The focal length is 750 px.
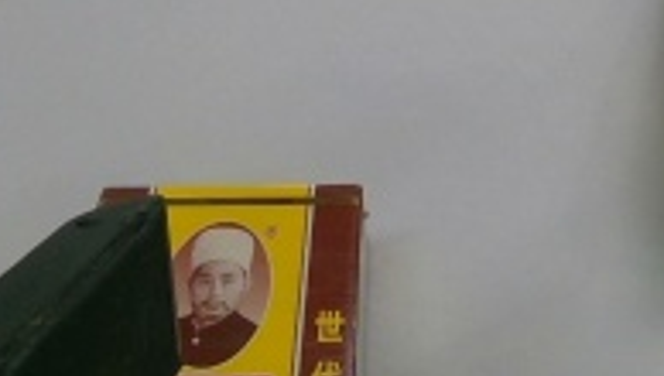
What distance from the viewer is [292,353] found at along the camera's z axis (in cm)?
14.5

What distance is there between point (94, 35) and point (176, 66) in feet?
0.106

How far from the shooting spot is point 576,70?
0.702ft

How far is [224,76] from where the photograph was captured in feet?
0.740

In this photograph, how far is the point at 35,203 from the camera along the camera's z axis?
20.4 cm

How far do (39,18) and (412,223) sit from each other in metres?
0.145

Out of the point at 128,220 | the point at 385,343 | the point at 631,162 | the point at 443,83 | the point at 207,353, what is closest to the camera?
the point at 128,220

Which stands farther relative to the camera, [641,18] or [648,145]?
[641,18]

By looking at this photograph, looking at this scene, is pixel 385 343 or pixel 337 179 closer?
pixel 385 343

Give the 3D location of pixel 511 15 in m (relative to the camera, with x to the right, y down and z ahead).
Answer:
(0.057, -0.055, 0.231)

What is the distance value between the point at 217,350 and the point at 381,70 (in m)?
0.107

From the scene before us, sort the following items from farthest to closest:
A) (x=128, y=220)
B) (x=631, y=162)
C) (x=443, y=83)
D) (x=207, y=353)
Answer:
(x=443, y=83)
(x=631, y=162)
(x=207, y=353)
(x=128, y=220)

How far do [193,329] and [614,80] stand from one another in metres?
0.138

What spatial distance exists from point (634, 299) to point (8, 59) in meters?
0.195

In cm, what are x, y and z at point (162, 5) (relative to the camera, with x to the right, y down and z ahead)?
(-5.4, -6.0, 24.8)

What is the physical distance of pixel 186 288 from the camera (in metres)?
0.157

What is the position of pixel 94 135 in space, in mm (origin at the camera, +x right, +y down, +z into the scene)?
(-66, -15, 217)

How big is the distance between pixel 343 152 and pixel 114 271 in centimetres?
12.6

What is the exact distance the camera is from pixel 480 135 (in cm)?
20.3

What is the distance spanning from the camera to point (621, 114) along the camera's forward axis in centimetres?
20.2

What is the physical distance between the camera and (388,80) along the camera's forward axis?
219 millimetres

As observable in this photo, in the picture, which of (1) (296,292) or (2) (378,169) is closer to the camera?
(1) (296,292)

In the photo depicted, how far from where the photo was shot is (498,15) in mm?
231
